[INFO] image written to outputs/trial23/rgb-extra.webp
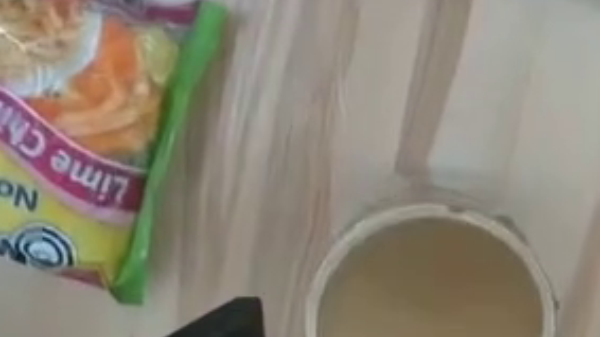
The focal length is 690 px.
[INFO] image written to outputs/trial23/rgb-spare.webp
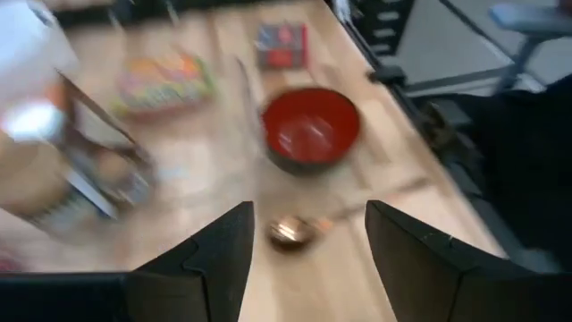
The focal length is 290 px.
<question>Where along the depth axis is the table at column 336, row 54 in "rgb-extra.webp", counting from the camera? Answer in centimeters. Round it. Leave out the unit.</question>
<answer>26</answer>
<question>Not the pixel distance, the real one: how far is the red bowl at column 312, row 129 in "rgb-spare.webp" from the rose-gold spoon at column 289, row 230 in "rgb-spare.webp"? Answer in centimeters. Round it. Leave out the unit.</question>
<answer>13</answer>
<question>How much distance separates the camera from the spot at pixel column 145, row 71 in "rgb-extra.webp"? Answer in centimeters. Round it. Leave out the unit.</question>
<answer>25</answer>
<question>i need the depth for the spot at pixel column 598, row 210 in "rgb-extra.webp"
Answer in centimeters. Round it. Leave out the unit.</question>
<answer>25</answer>
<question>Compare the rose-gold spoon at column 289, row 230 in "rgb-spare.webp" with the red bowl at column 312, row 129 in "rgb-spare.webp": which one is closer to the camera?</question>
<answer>rose-gold spoon</answer>
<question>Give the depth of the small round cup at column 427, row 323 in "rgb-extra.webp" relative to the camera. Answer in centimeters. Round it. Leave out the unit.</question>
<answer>16</answer>
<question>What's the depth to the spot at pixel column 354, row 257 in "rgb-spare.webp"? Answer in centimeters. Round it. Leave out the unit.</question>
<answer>30</answer>
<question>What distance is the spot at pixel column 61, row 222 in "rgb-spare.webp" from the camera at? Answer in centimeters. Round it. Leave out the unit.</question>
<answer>25</answer>
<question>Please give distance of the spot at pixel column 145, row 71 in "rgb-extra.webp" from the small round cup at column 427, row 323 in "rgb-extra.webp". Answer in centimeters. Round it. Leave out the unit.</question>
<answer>14</answer>
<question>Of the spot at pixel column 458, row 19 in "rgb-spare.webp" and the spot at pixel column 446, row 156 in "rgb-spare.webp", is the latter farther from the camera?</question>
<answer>No</answer>
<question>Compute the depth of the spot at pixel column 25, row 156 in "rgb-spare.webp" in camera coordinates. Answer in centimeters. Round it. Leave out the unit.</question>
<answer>23</answer>
